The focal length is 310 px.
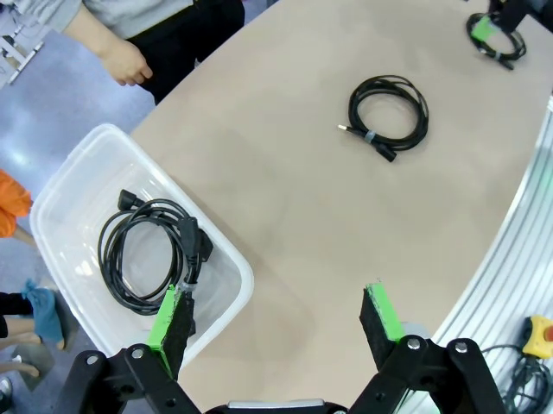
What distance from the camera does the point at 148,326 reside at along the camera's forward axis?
0.42 m

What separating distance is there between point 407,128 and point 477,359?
0.45m

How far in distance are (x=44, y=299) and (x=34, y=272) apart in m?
0.28

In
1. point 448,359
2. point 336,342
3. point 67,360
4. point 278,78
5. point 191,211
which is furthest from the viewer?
point 67,360

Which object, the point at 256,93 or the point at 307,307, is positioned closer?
the point at 307,307

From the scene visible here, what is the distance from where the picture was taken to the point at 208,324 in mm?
422

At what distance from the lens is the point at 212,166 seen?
486 millimetres

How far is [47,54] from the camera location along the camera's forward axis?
195.0 cm

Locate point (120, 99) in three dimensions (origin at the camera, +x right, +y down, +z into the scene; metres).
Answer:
(-0.949, -0.697, 1.676)

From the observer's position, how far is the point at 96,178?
0.45 metres

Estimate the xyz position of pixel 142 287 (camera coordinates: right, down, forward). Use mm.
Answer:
(-203, 114, 440)

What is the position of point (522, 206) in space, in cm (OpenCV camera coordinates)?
(55.6, -1.5, 55.0)

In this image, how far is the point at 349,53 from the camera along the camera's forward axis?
515mm

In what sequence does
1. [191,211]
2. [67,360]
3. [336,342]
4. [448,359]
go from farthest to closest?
[67,360]
[336,342]
[191,211]
[448,359]

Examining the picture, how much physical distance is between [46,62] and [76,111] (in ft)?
2.94

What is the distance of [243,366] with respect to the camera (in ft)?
1.33

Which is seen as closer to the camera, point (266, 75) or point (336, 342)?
point (336, 342)

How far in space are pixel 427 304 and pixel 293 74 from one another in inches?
17.07

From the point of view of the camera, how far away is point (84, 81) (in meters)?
1.77

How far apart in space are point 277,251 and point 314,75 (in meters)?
0.31

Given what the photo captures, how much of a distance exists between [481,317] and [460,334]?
57mm

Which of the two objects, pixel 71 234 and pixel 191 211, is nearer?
pixel 191 211

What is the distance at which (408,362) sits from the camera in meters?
0.09
